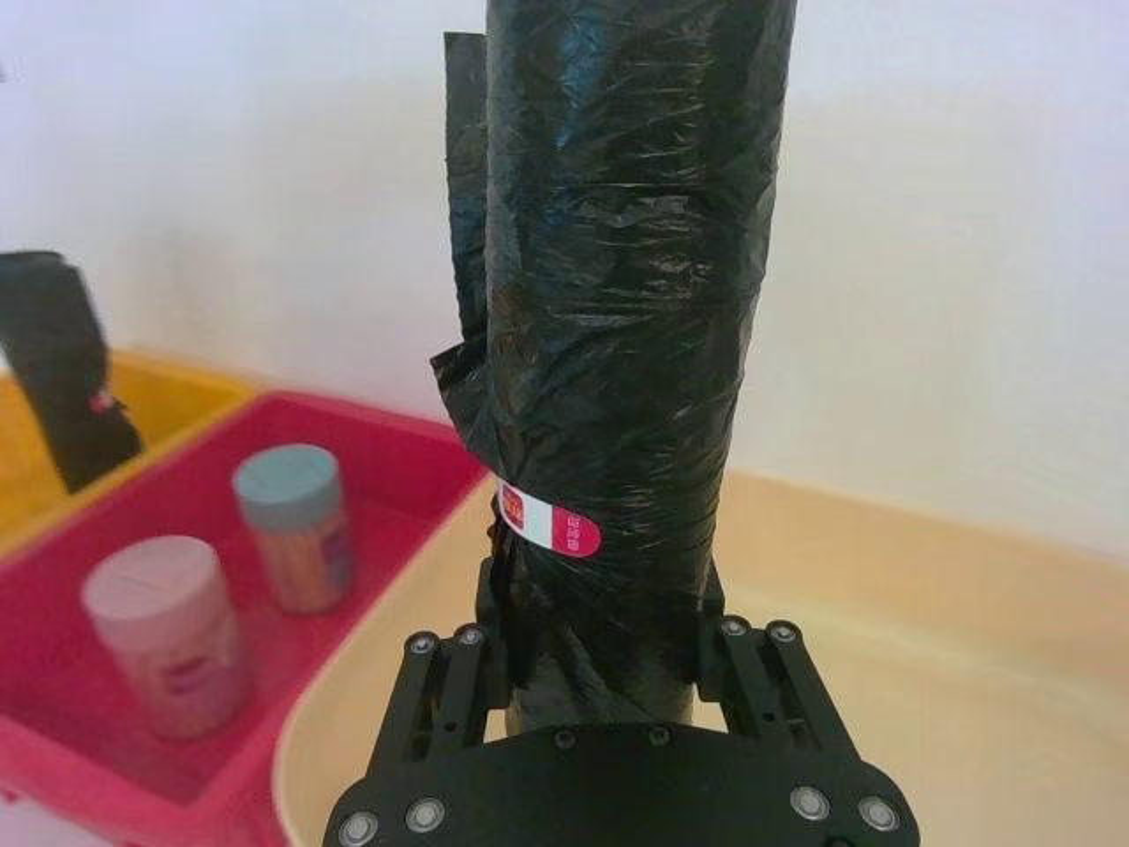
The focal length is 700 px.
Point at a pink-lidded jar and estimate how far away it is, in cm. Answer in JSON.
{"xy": [159, 607], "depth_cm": 27.6}
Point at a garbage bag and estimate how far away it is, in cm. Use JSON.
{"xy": [637, 113], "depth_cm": 9.7}
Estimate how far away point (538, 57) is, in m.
0.098
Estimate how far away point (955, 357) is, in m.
0.315
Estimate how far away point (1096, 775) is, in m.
0.314
